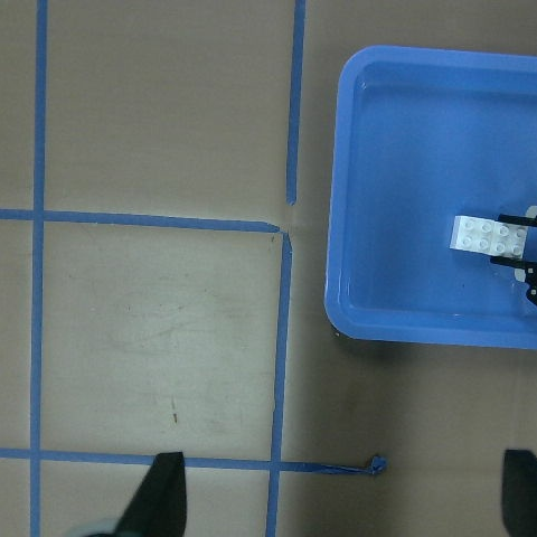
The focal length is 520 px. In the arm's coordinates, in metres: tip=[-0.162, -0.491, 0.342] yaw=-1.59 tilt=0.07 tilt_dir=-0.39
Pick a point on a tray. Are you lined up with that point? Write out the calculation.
Tray: at (331, 224)
Where the gripper would land: (312, 313)
Error right in the picture ≈ 0.017 m
Error up in the picture ≈ 0.085 m
Picture right, in the arm's axes = (cos(yaw), sin(yaw)) = (cos(-1.59), sin(-1.59)) = (-0.019, -1.000)
Picture up, in the arm's axes = (-sin(yaw), cos(yaw)) = (1.000, -0.019)
Move = error right · picture right + error up · picture up = 0.017 · (-0.019, -1.000) + 0.085 · (1.000, -0.019) = (0.085, -0.019) m
Goal = tip + move = (-0.162, -0.491) + (0.085, -0.019) = (-0.077, -0.510) m
Length of the move = √(0.085² + (-0.019)²) = 0.087 m
Lined up (within 0.02 m)? 0.087 ≥ 0.02, so no
